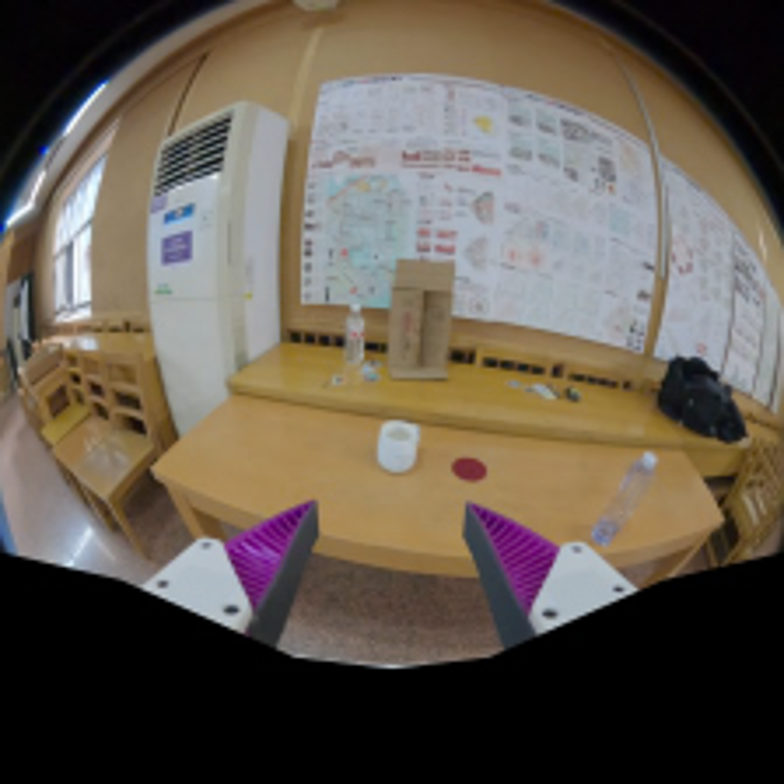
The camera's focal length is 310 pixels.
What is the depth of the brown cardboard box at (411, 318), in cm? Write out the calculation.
Actual span ≈ 22.2 cm
Opposite edges: (389, 317), (449, 322)
Span in the image = √((449 - 389)² + (322 - 317)²) = 60 px
Distance = focal length × actual span / span in the image = 310 × 22.2 / 60 = 114.7 cm
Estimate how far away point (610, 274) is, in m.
1.015
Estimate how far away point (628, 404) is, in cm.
103.5
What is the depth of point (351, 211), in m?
1.114
